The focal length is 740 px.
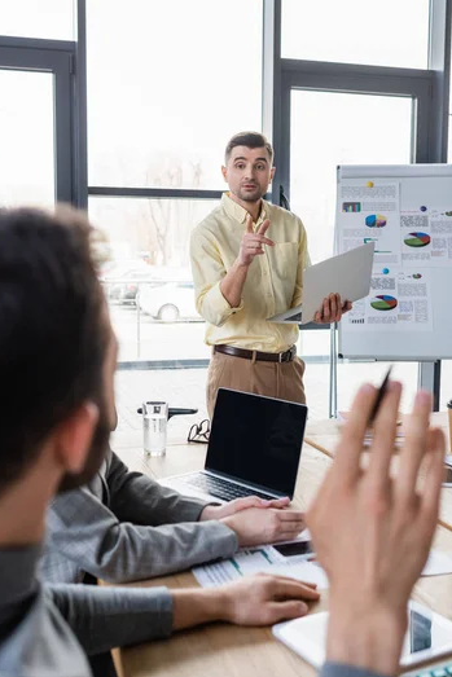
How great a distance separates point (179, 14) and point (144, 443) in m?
2.53

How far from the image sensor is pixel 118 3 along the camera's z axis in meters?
3.62

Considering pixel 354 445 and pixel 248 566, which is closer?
pixel 354 445

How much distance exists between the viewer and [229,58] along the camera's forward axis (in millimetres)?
3824

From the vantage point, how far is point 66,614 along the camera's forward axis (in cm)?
102

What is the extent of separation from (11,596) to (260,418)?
3.60 feet

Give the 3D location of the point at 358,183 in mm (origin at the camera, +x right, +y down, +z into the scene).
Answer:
(656, -772, 3672)

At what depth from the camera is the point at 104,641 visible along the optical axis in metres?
1.02

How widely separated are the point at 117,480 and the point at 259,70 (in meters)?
2.92

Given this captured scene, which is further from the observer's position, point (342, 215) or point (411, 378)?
point (411, 378)

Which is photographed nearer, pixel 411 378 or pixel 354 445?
pixel 354 445

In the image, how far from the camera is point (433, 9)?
13.7 feet

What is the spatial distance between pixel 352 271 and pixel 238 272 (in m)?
0.43

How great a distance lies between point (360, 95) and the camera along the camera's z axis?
4.12m

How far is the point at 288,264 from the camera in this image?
10.5 ft

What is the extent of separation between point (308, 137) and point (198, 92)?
0.66 meters

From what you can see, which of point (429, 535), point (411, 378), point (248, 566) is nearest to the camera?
point (429, 535)

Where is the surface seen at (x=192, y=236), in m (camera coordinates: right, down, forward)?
(-0.14, -0.43, 3.10)

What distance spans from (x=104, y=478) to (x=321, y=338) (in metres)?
2.79

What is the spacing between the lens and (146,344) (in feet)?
13.2

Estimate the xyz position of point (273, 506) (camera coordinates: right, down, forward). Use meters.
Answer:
(0.09, 0.33, 1.44)

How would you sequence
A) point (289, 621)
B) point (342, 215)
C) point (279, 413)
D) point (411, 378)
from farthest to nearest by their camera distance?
point (411, 378) > point (342, 215) > point (279, 413) > point (289, 621)

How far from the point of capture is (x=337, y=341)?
3.79 metres
